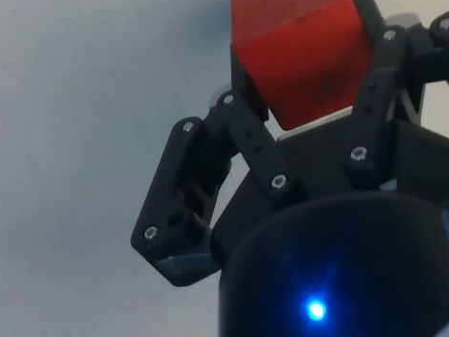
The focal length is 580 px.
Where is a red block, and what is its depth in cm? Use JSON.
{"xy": [301, 44], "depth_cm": 19.3}
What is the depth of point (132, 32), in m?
0.33
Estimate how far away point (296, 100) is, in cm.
20.8
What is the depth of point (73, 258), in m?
0.44
